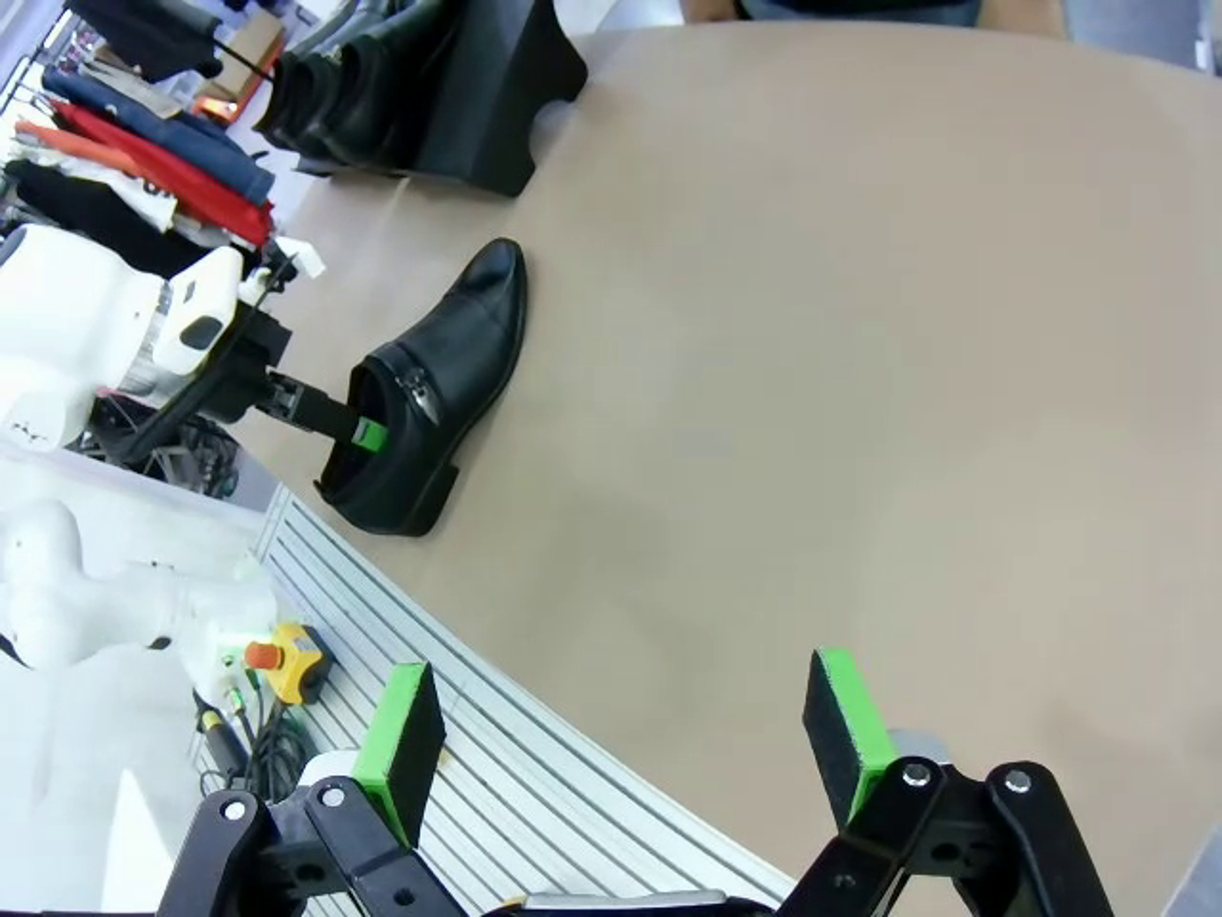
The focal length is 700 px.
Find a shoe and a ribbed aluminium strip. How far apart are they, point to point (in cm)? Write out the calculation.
Shoe: pixel (434, 381), depth ≈ 53.2 cm
Ribbed aluminium strip: pixel (531, 810), depth ≈ 60.9 cm
Difference across the image ≈ 39.9 cm
Depth difference = 60.9 - 53.2 = 7.7 cm
Straight-line distance = sqrt(difference across the image^2 + depth difference^2) = sqrt(39.9^2 + 7.7^2) = 40.6 cm
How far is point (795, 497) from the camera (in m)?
0.41
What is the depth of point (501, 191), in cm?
62.0
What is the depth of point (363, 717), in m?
0.77
